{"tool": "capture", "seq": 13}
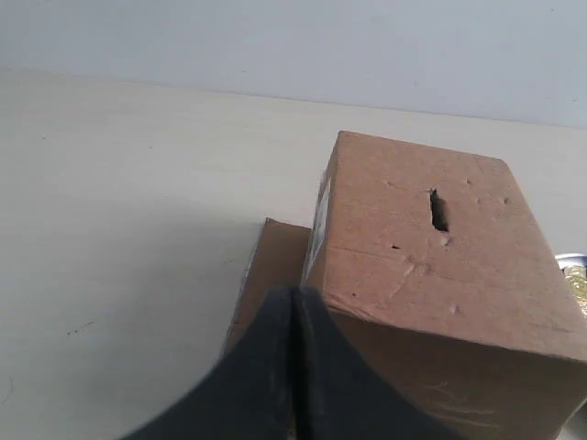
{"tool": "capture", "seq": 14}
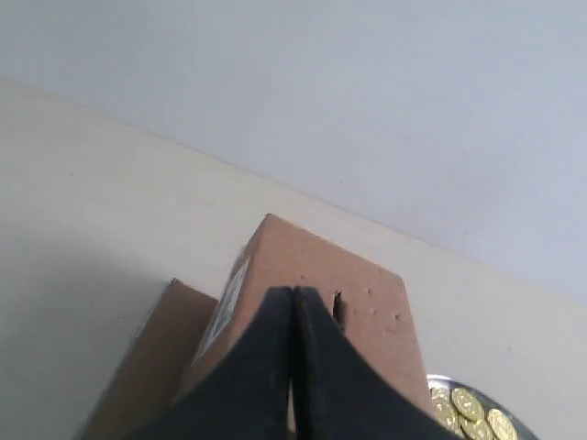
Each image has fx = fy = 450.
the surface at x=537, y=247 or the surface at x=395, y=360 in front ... the surface at x=395, y=360
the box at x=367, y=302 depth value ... 34.0 centimetres
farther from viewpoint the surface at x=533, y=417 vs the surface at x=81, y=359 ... the surface at x=533, y=417
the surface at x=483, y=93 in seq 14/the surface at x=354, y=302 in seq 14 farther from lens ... the surface at x=483, y=93 in seq 14
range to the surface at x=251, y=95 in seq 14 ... 64.8 centimetres
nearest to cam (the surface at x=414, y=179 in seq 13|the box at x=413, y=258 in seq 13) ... the box at x=413, y=258 in seq 13
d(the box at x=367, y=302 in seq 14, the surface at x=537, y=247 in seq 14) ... 61.3 centimetres
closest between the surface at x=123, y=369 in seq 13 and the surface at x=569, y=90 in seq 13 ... the surface at x=123, y=369 in seq 13
